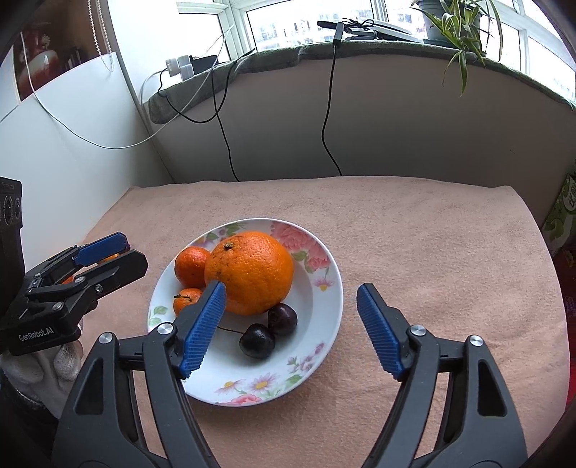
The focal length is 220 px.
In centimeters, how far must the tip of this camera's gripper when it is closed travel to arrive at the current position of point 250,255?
4.4

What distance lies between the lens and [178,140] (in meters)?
0.50

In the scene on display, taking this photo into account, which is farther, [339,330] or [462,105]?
[462,105]

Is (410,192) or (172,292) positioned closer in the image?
(172,292)

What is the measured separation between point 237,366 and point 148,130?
638 mm

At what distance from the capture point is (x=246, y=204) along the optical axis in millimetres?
304

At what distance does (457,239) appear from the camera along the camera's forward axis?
0.19m

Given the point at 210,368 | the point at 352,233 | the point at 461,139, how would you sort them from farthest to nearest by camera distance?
1. the point at 461,139
2. the point at 352,233
3. the point at 210,368

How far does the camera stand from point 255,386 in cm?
12.1

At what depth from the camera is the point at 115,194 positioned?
43.1 cm

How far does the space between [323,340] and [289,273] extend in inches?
2.27

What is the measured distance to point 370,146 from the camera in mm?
379

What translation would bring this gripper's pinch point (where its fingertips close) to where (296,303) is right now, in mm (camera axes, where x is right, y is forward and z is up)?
(5, 48, -27)

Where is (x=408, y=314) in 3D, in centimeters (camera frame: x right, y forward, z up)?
(9.7, 15.3, -7.1)

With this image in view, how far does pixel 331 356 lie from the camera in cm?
14.6

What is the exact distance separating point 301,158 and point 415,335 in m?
0.41

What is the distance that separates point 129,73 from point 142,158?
260 mm

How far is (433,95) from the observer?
275mm

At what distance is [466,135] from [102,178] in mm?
803

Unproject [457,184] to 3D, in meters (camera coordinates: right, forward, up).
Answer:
(0.238, 0.244, 0.061)

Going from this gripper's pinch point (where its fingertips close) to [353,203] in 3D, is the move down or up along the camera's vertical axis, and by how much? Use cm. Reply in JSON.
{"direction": "up", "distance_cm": 6.5}

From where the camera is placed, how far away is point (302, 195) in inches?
11.48

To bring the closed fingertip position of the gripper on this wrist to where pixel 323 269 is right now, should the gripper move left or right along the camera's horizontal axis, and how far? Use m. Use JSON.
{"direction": "right", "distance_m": 0.026}

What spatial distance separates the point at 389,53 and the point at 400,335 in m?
0.39

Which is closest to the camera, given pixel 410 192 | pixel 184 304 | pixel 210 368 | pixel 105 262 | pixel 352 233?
pixel 105 262

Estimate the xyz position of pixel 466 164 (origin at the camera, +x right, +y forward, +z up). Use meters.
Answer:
(0.363, 0.333, 0.129)
